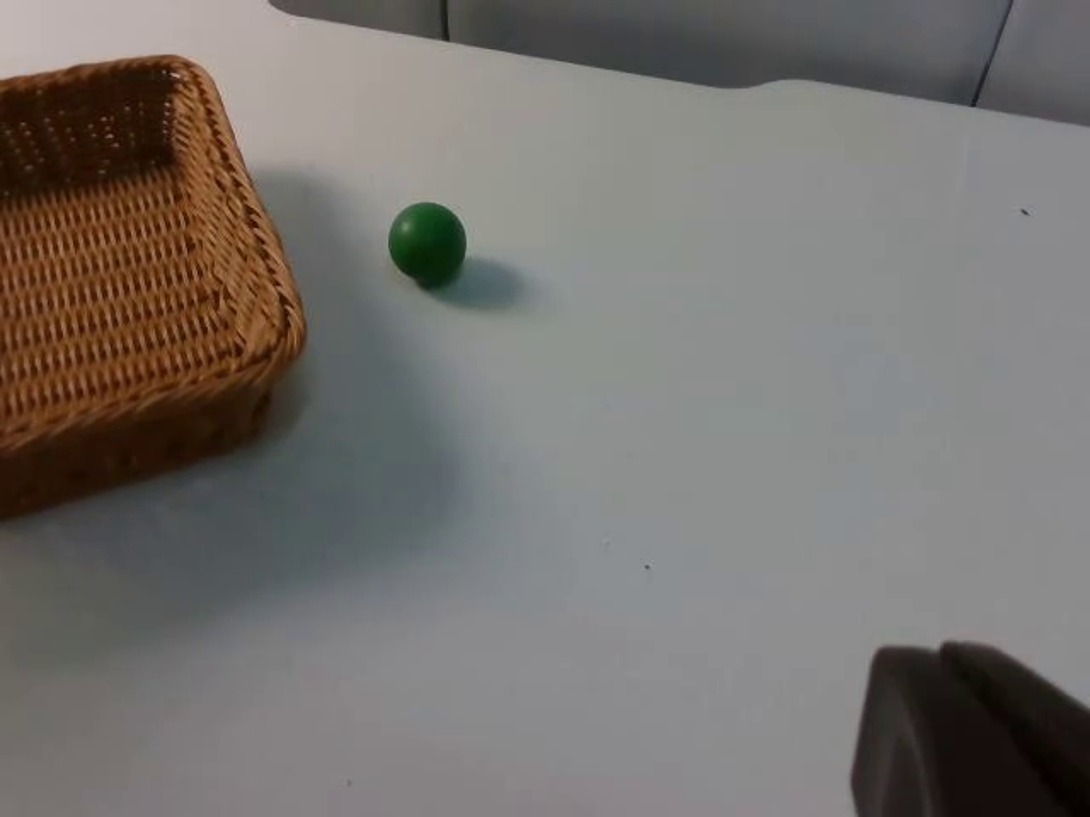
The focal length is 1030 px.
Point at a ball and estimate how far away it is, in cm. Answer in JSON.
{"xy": [426, 230], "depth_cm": 56.2}
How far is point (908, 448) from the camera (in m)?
0.512
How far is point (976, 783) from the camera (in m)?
0.088
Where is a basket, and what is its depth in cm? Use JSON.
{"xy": [154, 327], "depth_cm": 54.7}
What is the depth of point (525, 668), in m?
0.428
